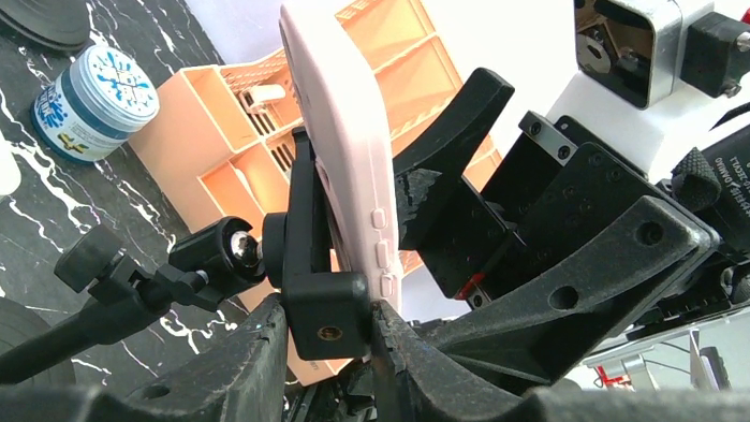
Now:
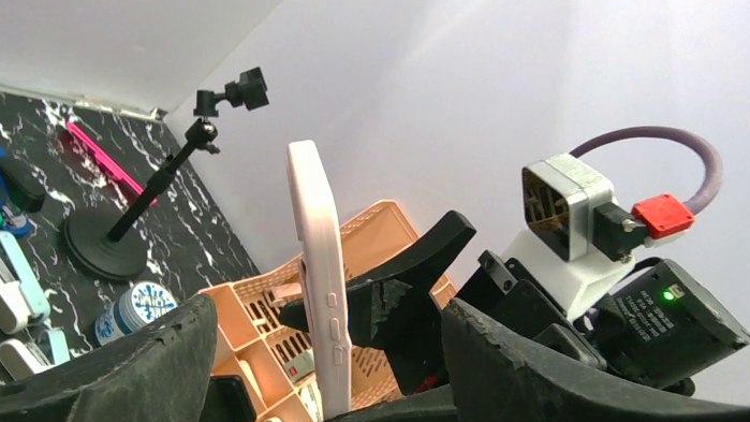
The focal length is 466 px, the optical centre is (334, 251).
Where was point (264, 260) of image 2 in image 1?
[234, 55]
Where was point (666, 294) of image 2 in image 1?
moved
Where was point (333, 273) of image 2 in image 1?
moved
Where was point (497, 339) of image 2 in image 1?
on the gripper
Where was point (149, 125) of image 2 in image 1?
out of view
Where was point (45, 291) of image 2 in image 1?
out of view
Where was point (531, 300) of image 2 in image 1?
moved
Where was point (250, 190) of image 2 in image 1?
out of view
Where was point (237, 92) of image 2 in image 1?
out of view
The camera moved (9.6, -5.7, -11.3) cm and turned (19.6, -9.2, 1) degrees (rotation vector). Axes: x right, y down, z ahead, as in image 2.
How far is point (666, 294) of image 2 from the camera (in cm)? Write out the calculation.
In image 1: it moved, so can't triangulate
Depth ≈ 24.0 cm
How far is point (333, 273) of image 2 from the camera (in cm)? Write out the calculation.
In image 1: it moved, so can't triangulate
Depth ≈ 16.1 cm
